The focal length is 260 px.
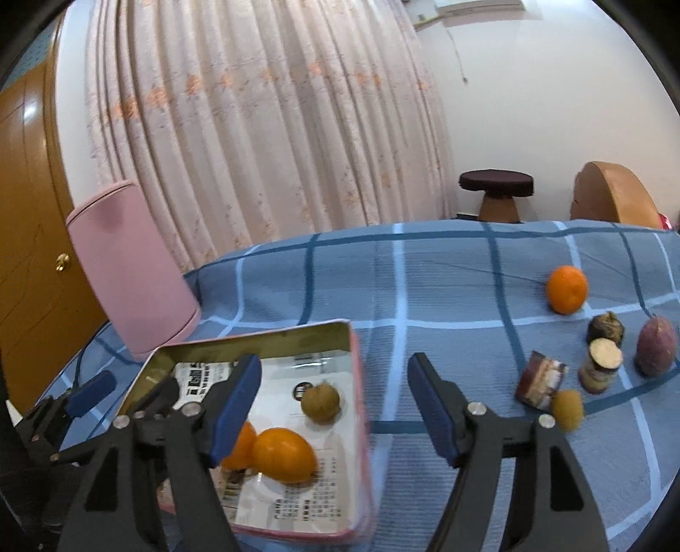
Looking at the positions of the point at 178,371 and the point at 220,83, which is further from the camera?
the point at 220,83

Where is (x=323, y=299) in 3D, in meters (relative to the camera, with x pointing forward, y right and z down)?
(0.291, -0.009, 0.009)

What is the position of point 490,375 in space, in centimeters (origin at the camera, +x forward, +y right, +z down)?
(16.4, 12.0, 6.4)

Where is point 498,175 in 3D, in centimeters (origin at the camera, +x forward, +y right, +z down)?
(156.8, 129.2, -89.5)

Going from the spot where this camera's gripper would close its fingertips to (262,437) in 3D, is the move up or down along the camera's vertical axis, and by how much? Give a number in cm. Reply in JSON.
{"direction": "down", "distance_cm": 5.1}

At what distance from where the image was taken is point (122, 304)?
251 millimetres

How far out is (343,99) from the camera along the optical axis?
3.688 ft

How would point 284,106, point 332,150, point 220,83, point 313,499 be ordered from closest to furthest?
point 313,499 → point 220,83 → point 284,106 → point 332,150

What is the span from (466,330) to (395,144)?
1713mm

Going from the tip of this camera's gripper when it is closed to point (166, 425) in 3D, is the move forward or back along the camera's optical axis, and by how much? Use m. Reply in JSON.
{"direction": "back", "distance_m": 0.067}

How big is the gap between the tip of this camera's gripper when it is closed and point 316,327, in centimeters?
7.2

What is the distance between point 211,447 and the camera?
5.9 centimetres

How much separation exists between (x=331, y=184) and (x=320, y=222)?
0.694ft

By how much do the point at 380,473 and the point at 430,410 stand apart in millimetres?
89

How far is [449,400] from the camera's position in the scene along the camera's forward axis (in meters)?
0.074

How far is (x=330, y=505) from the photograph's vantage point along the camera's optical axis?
0.374 ft

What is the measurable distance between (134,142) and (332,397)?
101.5cm

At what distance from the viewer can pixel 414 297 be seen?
0.255 meters

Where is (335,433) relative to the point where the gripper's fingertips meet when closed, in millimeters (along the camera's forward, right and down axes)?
(31, 2, 61)

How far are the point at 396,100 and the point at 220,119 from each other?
4.327ft

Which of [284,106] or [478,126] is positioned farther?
[478,126]

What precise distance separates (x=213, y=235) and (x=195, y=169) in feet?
0.915

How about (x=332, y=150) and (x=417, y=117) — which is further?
(x=417, y=117)

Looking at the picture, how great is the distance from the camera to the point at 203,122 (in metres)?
0.745

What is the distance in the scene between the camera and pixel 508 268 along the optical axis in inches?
8.84

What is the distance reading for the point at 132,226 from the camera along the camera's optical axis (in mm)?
243

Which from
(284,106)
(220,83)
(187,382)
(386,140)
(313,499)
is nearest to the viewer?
(313,499)
